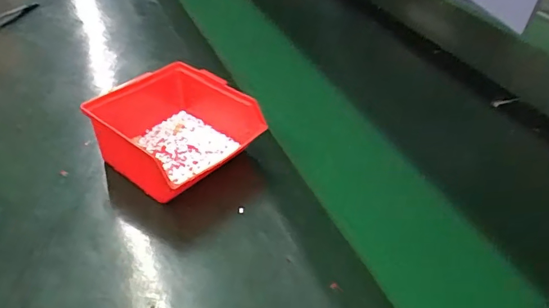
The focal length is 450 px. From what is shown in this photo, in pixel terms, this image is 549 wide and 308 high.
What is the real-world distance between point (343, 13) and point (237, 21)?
353mm

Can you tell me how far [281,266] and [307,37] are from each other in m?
0.86

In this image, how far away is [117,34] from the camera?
2.461 ft

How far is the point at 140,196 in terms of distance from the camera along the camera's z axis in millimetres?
423

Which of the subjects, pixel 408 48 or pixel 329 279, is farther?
pixel 408 48

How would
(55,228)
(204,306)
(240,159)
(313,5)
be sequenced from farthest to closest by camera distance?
1. (313,5)
2. (240,159)
3. (55,228)
4. (204,306)

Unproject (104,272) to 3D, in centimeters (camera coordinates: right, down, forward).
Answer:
(-13.3, 9.3, 35.2)

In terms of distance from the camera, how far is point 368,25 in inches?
39.59

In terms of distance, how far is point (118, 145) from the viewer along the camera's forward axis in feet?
1.33

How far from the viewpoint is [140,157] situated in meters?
0.39

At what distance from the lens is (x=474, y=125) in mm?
620

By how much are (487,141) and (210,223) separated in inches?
16.34

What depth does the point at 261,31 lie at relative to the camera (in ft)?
2.54

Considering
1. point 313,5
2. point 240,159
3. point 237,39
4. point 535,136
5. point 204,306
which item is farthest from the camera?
point 313,5

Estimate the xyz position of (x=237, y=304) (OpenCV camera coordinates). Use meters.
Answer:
(-0.028, 0.113, 0.336)

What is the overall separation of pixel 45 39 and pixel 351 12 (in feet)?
2.12

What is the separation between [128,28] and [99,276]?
517 millimetres

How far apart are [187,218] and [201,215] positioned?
1.3 cm

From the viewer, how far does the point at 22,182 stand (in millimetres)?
434

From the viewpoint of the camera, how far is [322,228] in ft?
1.28

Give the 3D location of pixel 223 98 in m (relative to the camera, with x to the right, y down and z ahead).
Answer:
(-0.052, -0.057, 0.455)

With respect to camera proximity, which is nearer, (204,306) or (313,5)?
(204,306)

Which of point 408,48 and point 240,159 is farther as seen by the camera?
point 408,48
